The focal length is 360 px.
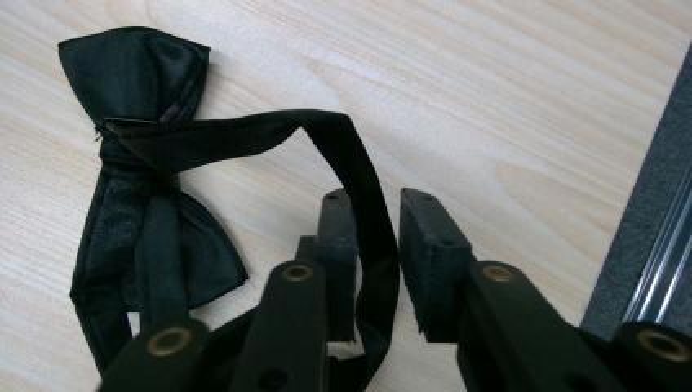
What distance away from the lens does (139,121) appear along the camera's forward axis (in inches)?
4.97

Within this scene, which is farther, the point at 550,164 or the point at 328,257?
the point at 550,164

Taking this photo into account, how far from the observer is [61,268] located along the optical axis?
128mm

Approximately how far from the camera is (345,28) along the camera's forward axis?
14.2 centimetres

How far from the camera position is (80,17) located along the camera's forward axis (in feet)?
0.440

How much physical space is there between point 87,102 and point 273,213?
76 millimetres

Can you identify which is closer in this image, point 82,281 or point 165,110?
point 82,281

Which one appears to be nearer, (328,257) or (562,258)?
(328,257)

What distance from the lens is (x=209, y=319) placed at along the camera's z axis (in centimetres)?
13.1

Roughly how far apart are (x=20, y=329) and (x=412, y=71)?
0.570 ft

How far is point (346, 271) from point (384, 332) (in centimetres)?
6.7

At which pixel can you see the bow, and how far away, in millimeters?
(141,203), 118 millimeters

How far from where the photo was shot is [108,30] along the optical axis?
5.29 inches

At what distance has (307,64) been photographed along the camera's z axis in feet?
0.460

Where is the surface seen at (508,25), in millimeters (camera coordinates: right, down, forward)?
(68, -71, 148)

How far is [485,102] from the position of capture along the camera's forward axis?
0.476 ft

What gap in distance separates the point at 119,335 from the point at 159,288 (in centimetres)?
1.9

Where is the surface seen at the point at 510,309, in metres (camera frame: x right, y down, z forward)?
(0.028, 0.020, 0.061)
